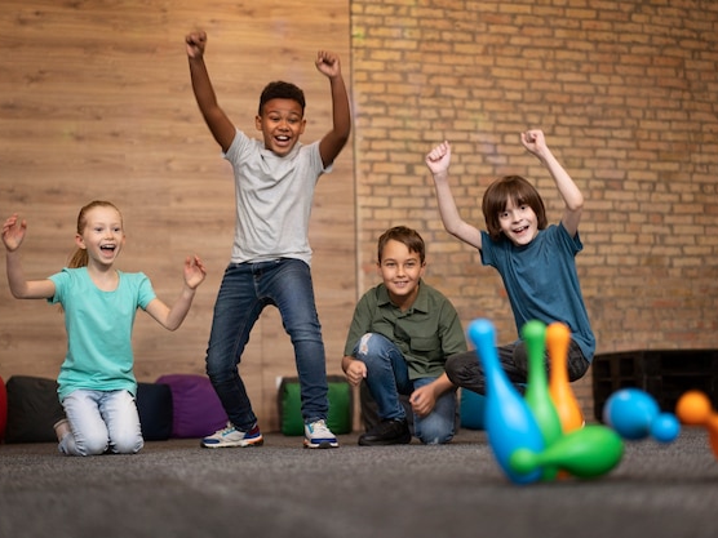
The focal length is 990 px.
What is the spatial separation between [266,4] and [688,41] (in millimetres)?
2927

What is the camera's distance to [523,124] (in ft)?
21.3

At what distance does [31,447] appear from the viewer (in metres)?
4.57

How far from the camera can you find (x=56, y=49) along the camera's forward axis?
5857 mm

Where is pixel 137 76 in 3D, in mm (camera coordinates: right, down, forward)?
(-1329, -1154, 5941)

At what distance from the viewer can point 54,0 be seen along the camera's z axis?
19.3 ft

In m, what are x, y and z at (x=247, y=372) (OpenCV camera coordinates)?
(-0.67, 0.62, 5.93)

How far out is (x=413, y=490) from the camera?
1723 mm

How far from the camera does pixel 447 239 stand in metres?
6.29

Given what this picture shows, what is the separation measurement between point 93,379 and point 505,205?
1.62 meters

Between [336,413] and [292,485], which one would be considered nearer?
[292,485]

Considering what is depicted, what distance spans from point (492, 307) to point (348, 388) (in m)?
1.20

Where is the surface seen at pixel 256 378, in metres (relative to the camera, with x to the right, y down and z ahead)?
(-0.62, 0.66, 5.94)

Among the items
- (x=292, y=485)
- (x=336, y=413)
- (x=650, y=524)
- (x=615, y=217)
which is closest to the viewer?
(x=650, y=524)

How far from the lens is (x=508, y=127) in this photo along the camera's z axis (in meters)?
6.44

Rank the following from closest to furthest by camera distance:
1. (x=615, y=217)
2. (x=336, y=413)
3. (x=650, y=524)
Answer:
(x=650, y=524) → (x=336, y=413) → (x=615, y=217)

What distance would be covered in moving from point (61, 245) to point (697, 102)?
432 centimetres

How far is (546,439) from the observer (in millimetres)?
1855

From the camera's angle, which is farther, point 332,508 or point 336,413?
point 336,413

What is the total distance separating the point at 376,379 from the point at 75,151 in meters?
3.10

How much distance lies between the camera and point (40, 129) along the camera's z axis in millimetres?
5799

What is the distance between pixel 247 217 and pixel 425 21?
314cm

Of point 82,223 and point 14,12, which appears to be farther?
point 14,12
